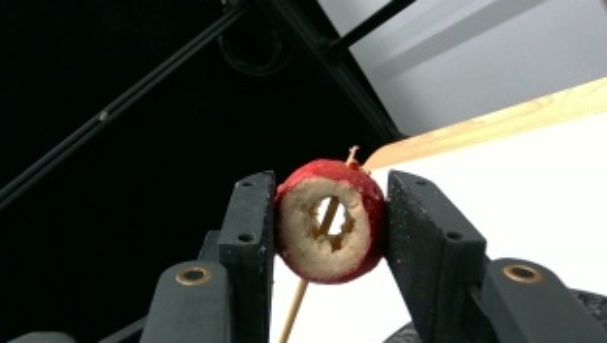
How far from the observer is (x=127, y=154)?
4.275ft

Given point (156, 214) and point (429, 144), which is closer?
point (429, 144)

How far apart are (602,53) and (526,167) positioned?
1177 millimetres

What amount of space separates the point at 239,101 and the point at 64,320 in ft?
2.910

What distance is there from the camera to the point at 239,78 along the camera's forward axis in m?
1.530

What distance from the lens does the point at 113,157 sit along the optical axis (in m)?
1.282

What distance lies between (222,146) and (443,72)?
0.867 metres

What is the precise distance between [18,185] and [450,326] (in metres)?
1.330

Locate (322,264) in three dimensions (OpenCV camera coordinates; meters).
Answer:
(0.005, 0.023, 0.102)

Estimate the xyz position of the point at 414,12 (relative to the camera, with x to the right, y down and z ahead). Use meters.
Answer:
(0.394, -0.568, 1.527)

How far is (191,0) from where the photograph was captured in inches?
57.58

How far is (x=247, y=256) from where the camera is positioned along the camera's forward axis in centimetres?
7.5

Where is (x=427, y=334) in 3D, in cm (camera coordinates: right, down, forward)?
(2.4, 3.1, 8.1)

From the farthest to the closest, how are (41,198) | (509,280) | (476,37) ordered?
1. (476,37)
2. (41,198)
3. (509,280)

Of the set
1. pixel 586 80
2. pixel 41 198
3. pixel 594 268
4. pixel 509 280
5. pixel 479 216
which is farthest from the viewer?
pixel 586 80

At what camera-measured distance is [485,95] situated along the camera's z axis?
1.558 m

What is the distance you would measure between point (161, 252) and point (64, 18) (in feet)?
2.528

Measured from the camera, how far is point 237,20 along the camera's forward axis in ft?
5.002

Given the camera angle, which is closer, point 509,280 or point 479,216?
point 509,280

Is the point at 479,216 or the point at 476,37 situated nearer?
the point at 479,216

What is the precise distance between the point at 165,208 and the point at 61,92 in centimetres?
46.3

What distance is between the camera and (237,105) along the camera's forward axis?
1.514m

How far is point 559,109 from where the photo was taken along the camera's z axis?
418 millimetres
